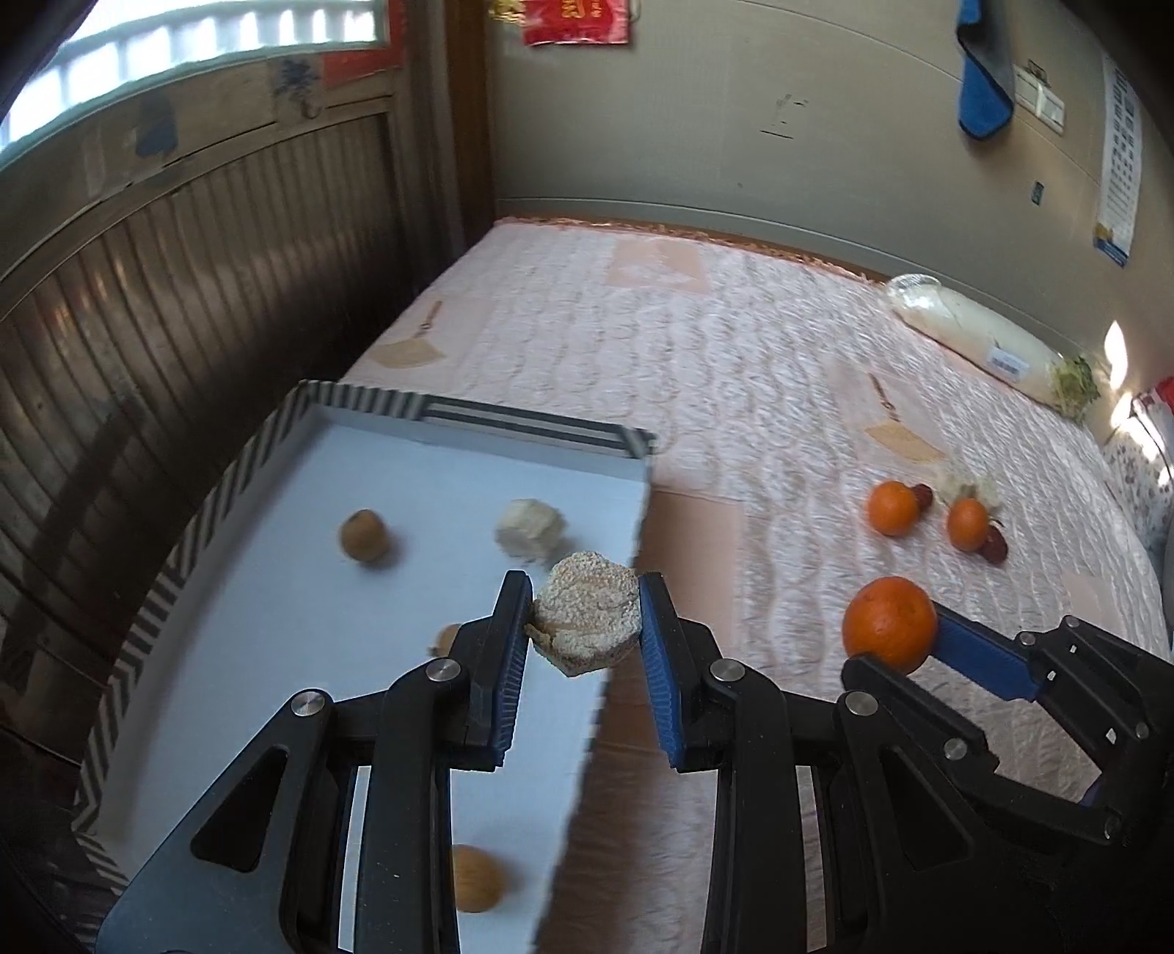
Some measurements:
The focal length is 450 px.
If the camera image is displayed rotated a half-turn, which side, right or left, would the tangerine located at x=890, y=621 be on relative to the rough beige chunk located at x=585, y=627?
1: right 2: left
-> 2
If the rough beige chunk should be pushed away from the tangerine located at x=890, y=621, do the fingers go on its left or right side in the camera image?
1: left 2: right
-> 2
